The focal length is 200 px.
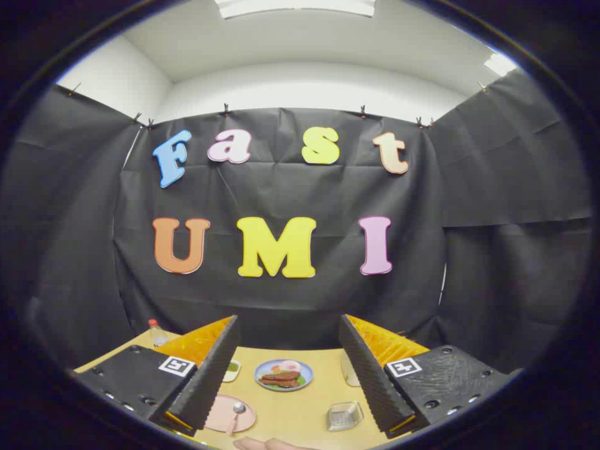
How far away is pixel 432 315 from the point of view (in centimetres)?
77.3

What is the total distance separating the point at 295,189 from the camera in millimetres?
930

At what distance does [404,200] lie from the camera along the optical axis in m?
0.893

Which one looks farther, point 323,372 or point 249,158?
point 249,158

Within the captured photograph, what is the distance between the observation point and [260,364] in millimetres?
547

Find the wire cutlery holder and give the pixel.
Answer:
(344,415)

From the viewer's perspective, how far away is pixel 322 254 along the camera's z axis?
893mm

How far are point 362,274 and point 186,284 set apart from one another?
0.844m

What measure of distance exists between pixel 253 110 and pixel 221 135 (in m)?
0.268

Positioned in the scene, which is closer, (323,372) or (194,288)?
(323,372)

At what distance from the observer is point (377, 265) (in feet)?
2.829

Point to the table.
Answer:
[294, 415]

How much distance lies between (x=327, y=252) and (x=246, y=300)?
0.454 metres

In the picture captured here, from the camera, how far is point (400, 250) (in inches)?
34.31

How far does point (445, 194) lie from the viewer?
846 millimetres

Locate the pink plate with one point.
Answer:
(228, 414)

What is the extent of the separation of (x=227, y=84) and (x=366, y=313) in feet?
6.405

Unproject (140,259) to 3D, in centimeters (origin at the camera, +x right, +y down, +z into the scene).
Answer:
(-86.1, 21.1, 82.2)

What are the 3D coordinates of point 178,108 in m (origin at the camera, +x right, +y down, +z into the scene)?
(-0.897, -1.016, 1.040)

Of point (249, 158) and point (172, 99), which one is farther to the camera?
point (172, 99)
